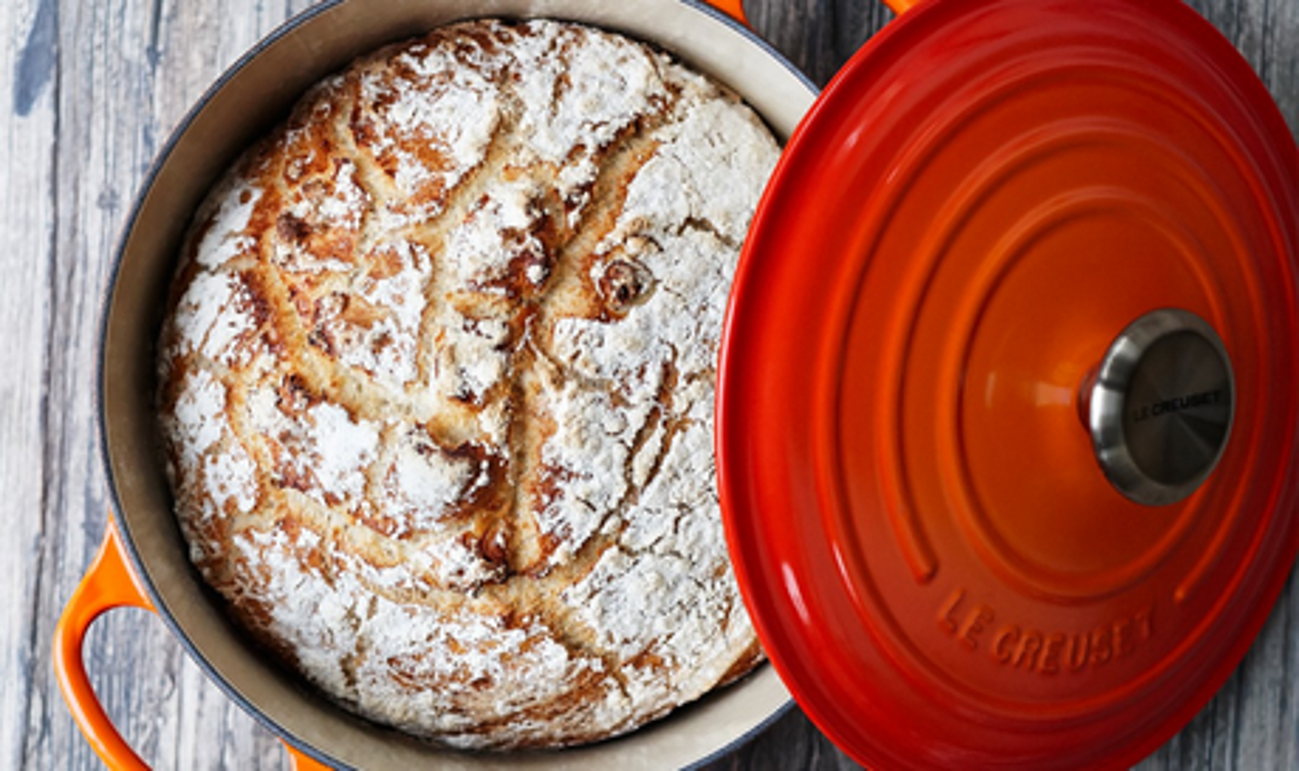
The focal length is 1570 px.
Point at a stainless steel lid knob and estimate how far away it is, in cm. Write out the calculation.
Pixel: (1162, 408)
Edges: (1145, 504), (1176, 312)
Apparent span = sqrt((1176 - 1145)^2 + (504 - 312)^2) = 194 px
Real span ≈ 5.3 cm
Depth = focal length * real span / apparent span = 1570 * 5.3 / 194 = 42.9 cm
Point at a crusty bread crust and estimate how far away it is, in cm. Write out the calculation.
Pixel: (475, 382)
Edges: (453, 744), (492, 26)
Apparent span = sqrt((492 - 453)^2 + (744 - 26)^2) = 719 px
Real span ≈ 22.6 cm
Depth = focal length * real span / apparent span = 1570 * 22.6 / 719 = 49.3 cm
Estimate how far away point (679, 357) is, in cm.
49.1
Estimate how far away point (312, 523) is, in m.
0.49
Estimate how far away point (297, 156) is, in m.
0.51
